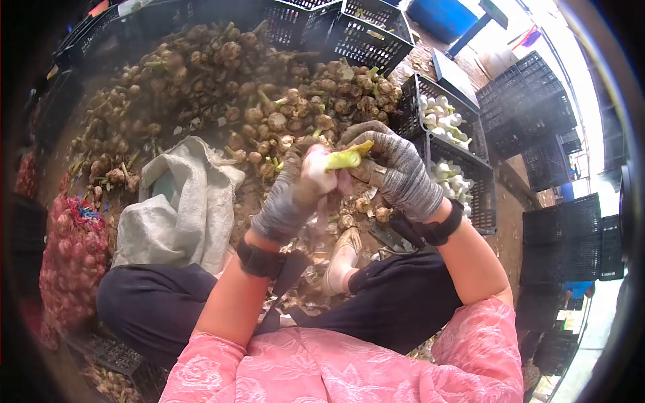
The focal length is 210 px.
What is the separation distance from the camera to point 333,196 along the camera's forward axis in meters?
0.255

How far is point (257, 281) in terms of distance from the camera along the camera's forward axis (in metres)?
0.258

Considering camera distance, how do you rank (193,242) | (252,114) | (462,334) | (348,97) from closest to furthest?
(462,334) → (193,242) → (252,114) → (348,97)

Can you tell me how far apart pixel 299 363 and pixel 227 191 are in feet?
1.491

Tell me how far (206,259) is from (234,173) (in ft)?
0.820

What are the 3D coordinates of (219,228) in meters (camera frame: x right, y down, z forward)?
(-0.261, 0.040, 0.489)

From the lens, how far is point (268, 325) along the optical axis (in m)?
0.371

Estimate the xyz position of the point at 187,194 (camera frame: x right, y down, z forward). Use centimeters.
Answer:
(-34.2, -4.5, 44.7)

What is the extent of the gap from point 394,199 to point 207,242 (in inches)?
18.86

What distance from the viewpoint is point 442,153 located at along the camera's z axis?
0.672 metres

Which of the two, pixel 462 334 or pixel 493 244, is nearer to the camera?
pixel 462 334

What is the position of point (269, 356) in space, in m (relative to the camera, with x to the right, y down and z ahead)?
(-0.072, 0.200, 0.229)

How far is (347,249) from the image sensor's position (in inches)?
23.98

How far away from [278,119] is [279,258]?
0.467m

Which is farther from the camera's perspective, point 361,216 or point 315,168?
point 361,216

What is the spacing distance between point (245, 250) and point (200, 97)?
0.614 meters

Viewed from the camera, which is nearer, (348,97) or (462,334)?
(462,334)

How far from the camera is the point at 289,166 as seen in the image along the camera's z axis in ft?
0.839

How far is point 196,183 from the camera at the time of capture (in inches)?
18.42

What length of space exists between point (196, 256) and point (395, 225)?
1.550 ft

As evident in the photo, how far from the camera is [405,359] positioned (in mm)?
209

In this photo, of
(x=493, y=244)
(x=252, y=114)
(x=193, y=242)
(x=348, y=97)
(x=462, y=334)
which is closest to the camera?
(x=462, y=334)

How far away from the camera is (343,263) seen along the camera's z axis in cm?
57.3
